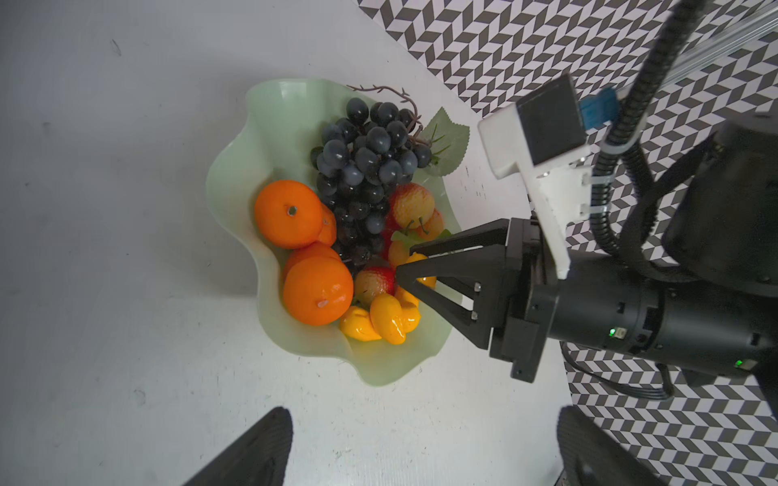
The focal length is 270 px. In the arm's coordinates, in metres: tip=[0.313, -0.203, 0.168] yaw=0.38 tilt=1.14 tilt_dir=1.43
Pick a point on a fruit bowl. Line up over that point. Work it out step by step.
Fruit bowl: at (235, 185)
Spot straight below the gripper: (256, 403)
Offset right in the picture ≈ -0.056 m
Offset up in the picture ≈ 0.105 m
Picture right, in the arm's axes = (cos(yaw), sin(yaw)) = (cos(0.38), sin(0.38)) = (0.929, 0.371)
Picture up, in the arm's axes = (-sin(yaw), cos(yaw)) = (-0.371, 0.929)
Move = offset right × picture right + offset up × picture up = -0.056 × (0.929, 0.371) + 0.105 × (-0.371, 0.929) = (-0.091, 0.077) m
New position = tip + move = (0.313, -0.203) + (-0.091, 0.077) = (0.222, -0.126) m
Length of the move = √((-0.091)² + 0.077²) = 0.119 m
Lined up already (within 0.02 m)? 0.119 ≥ 0.02, so no
